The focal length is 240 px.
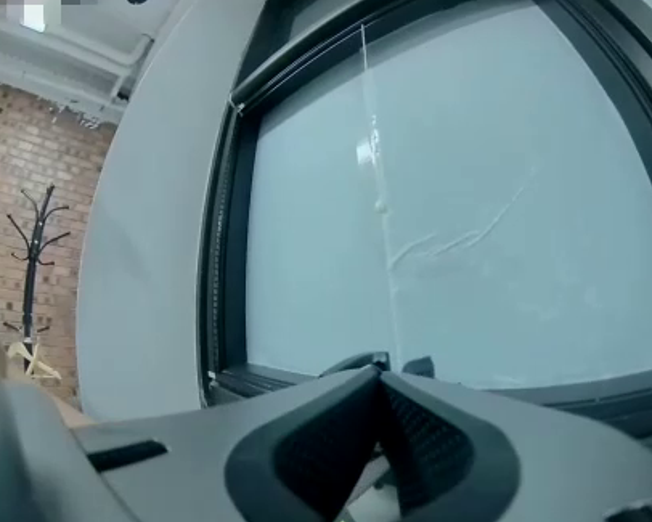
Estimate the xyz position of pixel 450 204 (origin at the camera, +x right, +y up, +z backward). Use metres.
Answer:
(0.172, 0.079, -0.303)

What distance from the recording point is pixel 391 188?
0.368 metres

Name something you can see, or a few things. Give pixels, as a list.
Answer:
- coat rack (36, 246)

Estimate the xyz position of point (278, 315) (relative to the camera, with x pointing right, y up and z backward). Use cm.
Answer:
(-9.9, -11.3, -50.3)

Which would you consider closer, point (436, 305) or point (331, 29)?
point (436, 305)

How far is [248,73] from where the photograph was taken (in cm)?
67.0

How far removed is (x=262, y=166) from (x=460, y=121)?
1.601ft

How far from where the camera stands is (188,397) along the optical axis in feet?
1.661

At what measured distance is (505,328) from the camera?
241 millimetres

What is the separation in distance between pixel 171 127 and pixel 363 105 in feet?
1.607

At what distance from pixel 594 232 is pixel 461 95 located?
0.287 meters

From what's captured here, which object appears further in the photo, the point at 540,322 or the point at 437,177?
the point at 437,177

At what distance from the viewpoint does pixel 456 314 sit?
0.283m

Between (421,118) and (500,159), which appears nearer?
(500,159)

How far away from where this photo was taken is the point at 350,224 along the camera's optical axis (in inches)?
16.19

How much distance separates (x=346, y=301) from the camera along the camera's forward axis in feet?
1.313

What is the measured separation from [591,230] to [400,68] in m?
0.438

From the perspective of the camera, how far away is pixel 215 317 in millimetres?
526
